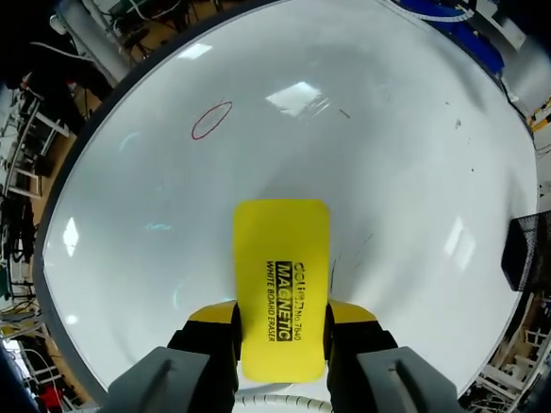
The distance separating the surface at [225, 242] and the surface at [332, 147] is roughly 100 millimeters.
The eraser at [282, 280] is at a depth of 86 millimeters.
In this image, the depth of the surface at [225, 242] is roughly 128 millimeters.
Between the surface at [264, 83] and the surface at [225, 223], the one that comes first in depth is the surface at [225, 223].
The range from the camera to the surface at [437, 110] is 137 millimeters.
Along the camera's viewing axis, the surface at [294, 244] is 88 millimeters out.
